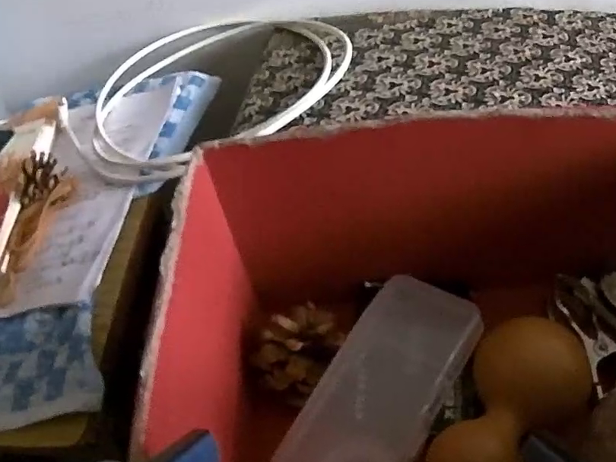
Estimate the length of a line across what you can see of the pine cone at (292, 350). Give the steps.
Real size ≈ 4.7 cm
Opposite edges: (267, 388), (321, 309)
Apparent size = √((321 − 267)² + (388 − 309)²) = 96 px
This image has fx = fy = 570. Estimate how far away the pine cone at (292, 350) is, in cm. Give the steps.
Depth = focal length × real size / apparent size = 570 × 4.7 / 96 = 27.9 cm
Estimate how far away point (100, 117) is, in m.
0.480
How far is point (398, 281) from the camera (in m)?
0.270
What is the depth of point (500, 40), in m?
0.508
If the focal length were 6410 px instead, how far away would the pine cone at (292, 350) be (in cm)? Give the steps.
Depth = focal length × real size / apparent size = 6410 × 4.7 / 96 = 313.8 cm
